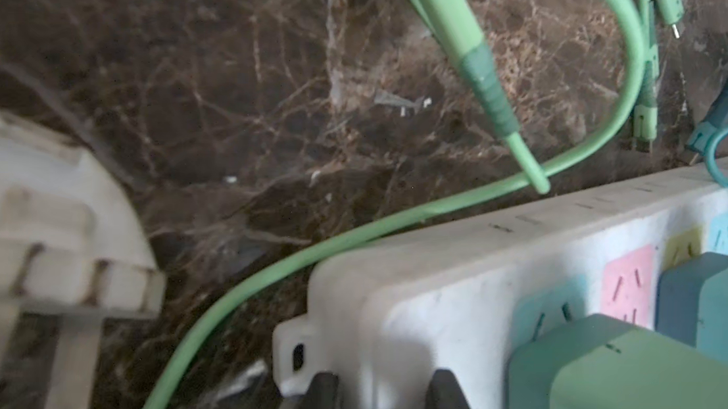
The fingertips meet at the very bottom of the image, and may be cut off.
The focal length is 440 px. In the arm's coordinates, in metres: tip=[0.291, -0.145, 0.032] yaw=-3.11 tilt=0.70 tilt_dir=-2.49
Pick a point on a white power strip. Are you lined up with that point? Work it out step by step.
White power strip: at (441, 297)
Spot straight below the gripper: (381, 394)
Offset right in the picture ≈ 0.011 m
Offset up in the picture ≈ 0.020 m
Picture right, in the arm's axes = (cos(yaw), sin(yaw)) = (cos(-3.11), sin(-3.11)) = (-1.000, -0.032)
Picture up, in the arm's axes = (-sin(yaw), cos(yaw)) = (0.032, -1.000)
Move = offset right × picture right + offset up × picture up = 0.011 × (-1.000, -0.032) + 0.020 × (0.032, -1.000) = (-0.010, -0.020) m
Target = tip + move = (0.291, -0.145) + (-0.010, -0.020) = (0.281, -0.165) m
Length of the move = √((-0.010)² + (-0.020)²) = 0.022 m
Lined up (within 0.02 m)? 0.022 ≥ 0.02, so no
